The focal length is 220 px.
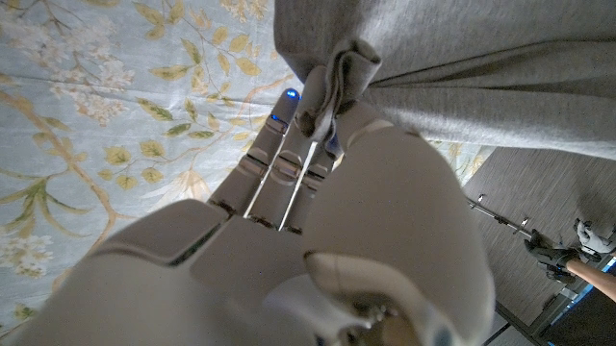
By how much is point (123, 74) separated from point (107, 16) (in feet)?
0.204

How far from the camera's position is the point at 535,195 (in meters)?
1.504

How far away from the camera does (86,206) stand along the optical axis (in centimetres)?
35.1

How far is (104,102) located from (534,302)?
2406 millimetres

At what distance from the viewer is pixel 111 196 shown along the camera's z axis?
36.0cm

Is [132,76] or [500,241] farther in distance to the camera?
[500,241]

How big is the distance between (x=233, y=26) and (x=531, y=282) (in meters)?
2.250

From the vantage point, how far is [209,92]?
35.8cm

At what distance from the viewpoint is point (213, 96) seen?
36.3 centimetres

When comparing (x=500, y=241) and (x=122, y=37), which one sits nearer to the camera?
(x=122, y=37)

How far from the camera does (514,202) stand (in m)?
1.599

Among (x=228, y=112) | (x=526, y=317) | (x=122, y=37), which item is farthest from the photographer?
(x=526, y=317)

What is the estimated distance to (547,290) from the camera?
4.811 feet

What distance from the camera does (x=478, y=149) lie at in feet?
2.716

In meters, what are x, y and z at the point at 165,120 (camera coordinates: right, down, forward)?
(-0.237, -0.090, 0.348)

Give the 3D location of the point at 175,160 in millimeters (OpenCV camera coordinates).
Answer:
(-239, -34, 379)

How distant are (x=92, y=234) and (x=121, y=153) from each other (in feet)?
0.490

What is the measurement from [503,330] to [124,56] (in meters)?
2.426

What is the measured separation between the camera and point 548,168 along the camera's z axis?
4.778 ft

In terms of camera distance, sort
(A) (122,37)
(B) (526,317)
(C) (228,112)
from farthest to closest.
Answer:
1. (B) (526,317)
2. (C) (228,112)
3. (A) (122,37)

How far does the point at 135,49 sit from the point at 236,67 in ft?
0.438

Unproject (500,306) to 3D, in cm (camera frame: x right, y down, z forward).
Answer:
(146.7, 90.3, 167.8)
